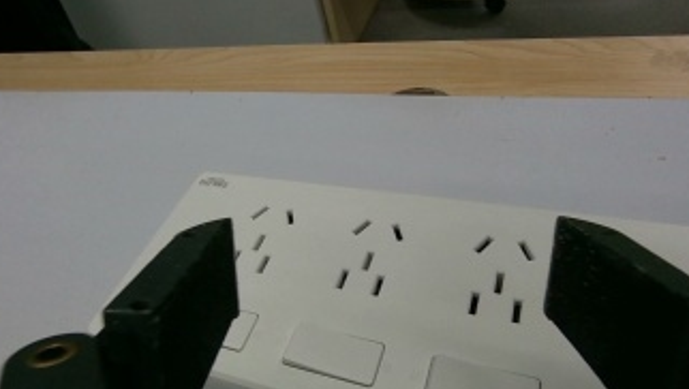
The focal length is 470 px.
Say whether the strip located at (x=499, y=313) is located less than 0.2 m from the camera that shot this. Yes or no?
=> yes
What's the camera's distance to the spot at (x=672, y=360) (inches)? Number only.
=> 2.6
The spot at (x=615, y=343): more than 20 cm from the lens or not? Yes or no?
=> no
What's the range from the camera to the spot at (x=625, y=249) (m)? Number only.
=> 0.081
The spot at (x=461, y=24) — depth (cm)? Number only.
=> 157.8
